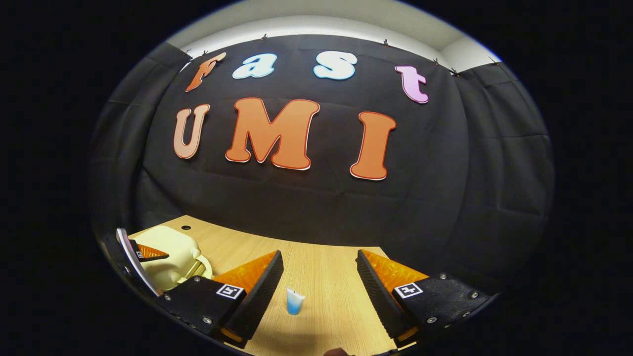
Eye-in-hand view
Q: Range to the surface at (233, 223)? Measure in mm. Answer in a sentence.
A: Looking through the camera, the surface at (233, 223) is about 683 mm away.
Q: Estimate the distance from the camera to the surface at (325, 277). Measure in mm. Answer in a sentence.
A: Seen from the camera, the surface at (325, 277) lies at a depth of 460 mm.
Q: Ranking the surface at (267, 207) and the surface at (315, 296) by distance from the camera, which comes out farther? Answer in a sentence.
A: Of the surface at (267, 207) and the surface at (315, 296), the one with the larger depth is the surface at (267, 207).
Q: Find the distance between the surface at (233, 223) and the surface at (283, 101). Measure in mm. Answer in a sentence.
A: Measured point to point, the surface at (233, 223) and the surface at (283, 101) are 682 mm apart.
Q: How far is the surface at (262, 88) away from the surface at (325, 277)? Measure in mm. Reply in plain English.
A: Straight-line distance, the surface at (262, 88) to the surface at (325, 277): 905 mm.
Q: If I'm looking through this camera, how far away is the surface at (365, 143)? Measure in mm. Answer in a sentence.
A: The surface at (365, 143) sits 603 mm from the camera.
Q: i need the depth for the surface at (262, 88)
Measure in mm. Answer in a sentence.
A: Relative to the camera, the surface at (262, 88) sits at a depth of 562 mm.
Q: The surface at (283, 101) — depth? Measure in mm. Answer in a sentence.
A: The camera sees the surface at (283, 101) at a depth of 570 mm.
